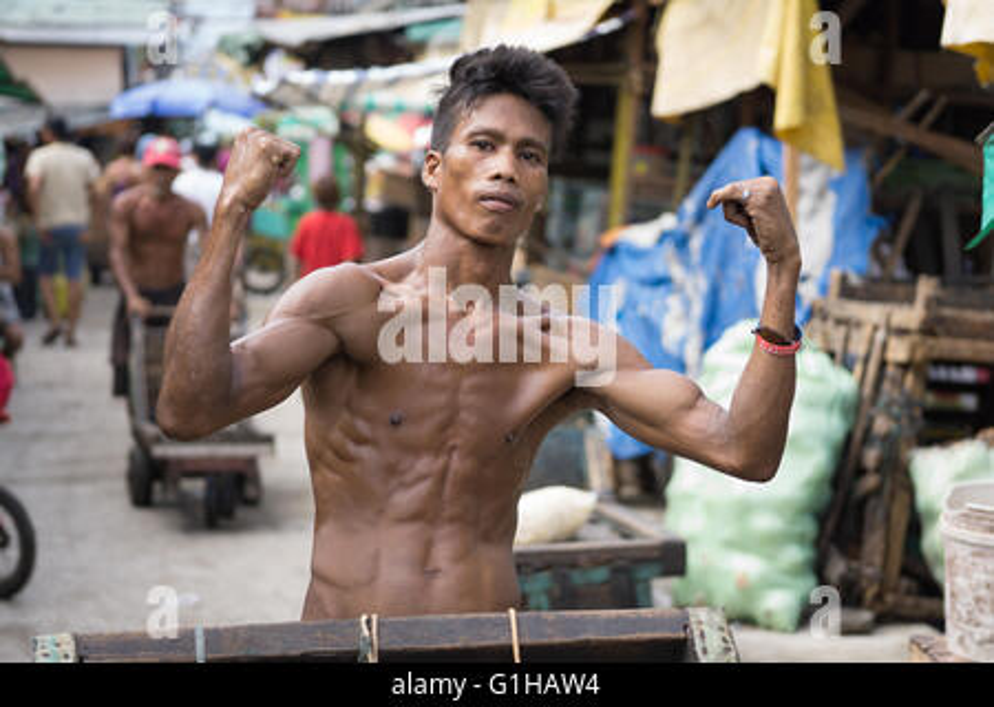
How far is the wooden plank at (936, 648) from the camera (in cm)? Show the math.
Edges: (909, 658), (971, 660)
Physical size ~ 21.3 cm
Size in the image = sqrt((971 - 909)**2 + (660 - 658)**2) = 62 px
Focal length ~ 1340 px
Depth = focal length * physical size / size in the image = 1340 * 21.3 / 62 = 460.4 cm
